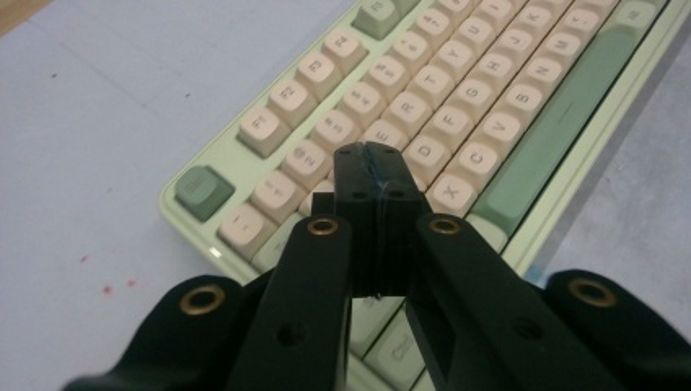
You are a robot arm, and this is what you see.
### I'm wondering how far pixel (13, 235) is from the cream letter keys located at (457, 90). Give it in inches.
Close to 9.5 inches.

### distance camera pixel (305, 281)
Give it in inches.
Somewhere near 2.5 inches.

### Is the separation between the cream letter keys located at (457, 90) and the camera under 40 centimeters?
Yes

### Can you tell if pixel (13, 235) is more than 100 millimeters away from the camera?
Yes

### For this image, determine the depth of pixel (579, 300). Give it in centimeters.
6.1 centimeters or so.

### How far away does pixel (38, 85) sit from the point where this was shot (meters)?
The depth is 0.239 meters.

